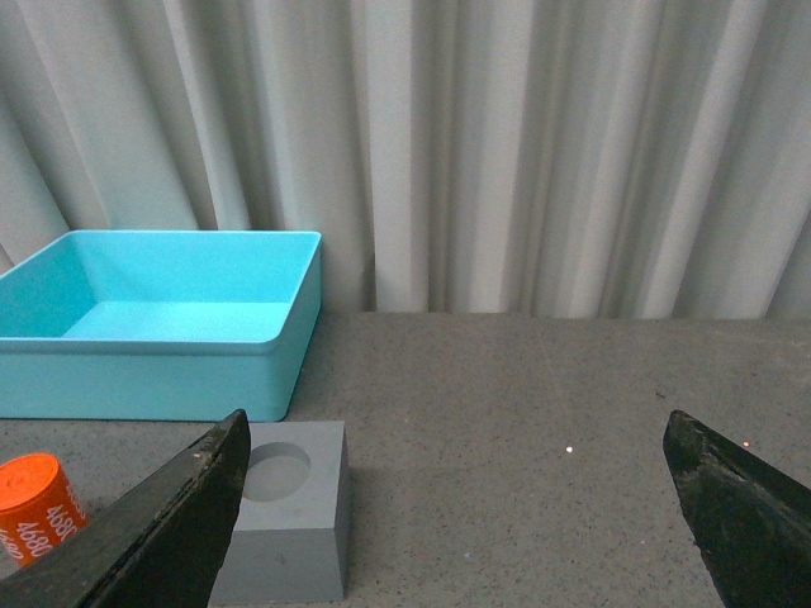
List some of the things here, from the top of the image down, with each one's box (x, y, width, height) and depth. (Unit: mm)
- gray curtain: [0, 0, 811, 318]; 571 mm
- teal plastic bin: [0, 231, 321, 191]; 615 mm
- gray block: [210, 422, 140, 182]; 297 mm

